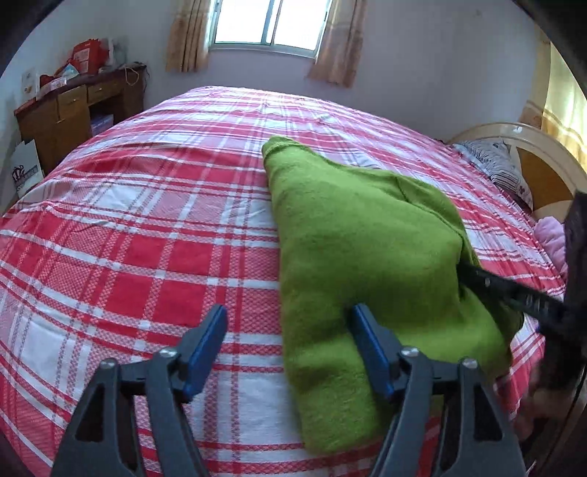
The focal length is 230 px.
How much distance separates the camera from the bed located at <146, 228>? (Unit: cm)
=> roughly 15.5 cm
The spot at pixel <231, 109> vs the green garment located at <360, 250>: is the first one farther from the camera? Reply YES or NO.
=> YES
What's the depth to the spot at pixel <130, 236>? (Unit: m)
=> roughly 0.145 m
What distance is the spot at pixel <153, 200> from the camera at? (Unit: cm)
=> roughly 18.0 cm
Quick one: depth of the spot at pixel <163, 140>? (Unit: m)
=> roughly 0.277 m
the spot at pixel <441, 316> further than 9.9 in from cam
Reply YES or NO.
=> NO
